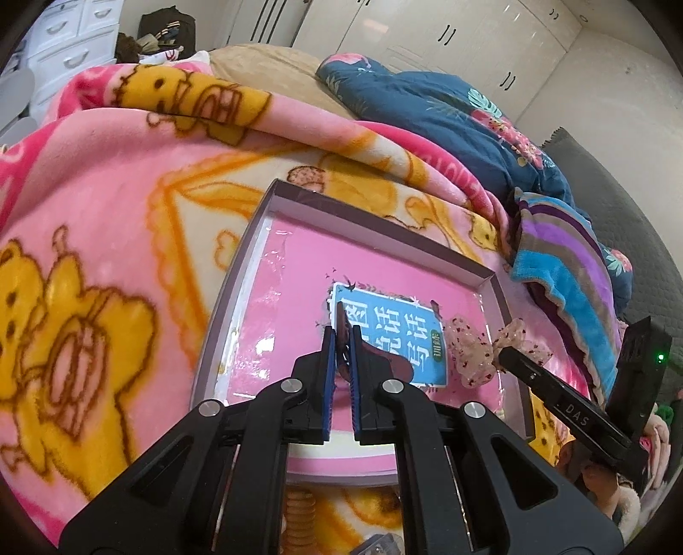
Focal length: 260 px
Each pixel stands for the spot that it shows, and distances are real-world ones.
distance from pixel 176,176 to pixel 296,107 is roughly 17 centimetres
Of pixel 521,112 and pixel 296,107, the more distant from the viewpoint is pixel 521,112.
From the camera's viewpoint, the closer of pixel 316,408 and pixel 376,109 is pixel 316,408.
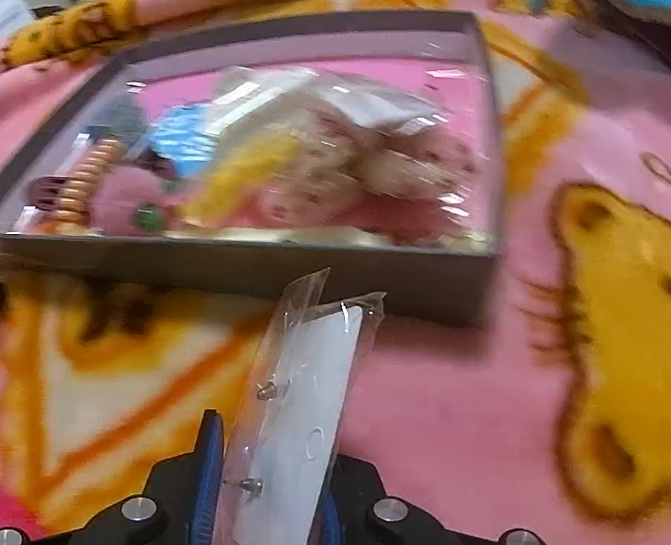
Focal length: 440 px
distance from pixel 454,260 to pixel 39,169 is roughly 30 centimetres
Of pixel 454,260 and pixel 425,533, the more distant from the viewpoint is pixel 454,260.
From the camera's viewpoint, the closer of pixel 159,243 and pixel 83,8 is pixel 159,243.
